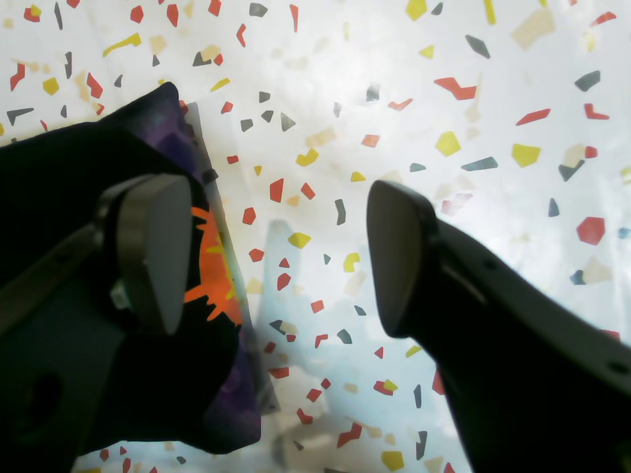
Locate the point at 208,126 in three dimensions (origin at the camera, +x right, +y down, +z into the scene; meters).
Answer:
(-0.066, -0.068, 0.216)

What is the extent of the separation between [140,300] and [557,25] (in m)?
0.218

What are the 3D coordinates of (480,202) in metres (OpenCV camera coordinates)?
(0.087, -0.018, 0.203)

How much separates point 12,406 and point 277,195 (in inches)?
6.92

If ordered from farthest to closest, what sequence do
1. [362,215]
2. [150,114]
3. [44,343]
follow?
[362,215]
[150,114]
[44,343]

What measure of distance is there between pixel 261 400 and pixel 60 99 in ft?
0.817

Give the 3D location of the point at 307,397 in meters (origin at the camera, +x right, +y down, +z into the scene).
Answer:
(-0.006, 0.108, 0.242)

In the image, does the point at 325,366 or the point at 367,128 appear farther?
the point at 325,366

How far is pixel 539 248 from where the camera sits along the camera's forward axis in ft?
0.668

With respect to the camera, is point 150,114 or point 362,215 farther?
point 362,215

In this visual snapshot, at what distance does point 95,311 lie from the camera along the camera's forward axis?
0.243 ft

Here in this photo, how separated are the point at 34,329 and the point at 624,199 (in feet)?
0.801

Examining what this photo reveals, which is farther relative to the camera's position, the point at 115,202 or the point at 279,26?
the point at 279,26

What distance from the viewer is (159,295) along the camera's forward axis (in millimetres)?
83

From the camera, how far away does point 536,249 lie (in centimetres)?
20.4

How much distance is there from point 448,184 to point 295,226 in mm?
88

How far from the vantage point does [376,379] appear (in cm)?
23.2

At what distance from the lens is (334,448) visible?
245mm

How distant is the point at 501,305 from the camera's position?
0.217 ft

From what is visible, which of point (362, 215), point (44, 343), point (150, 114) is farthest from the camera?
point (362, 215)

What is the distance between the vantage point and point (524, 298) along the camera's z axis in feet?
0.224

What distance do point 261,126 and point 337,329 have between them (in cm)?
13.3

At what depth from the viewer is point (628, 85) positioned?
18.4 centimetres
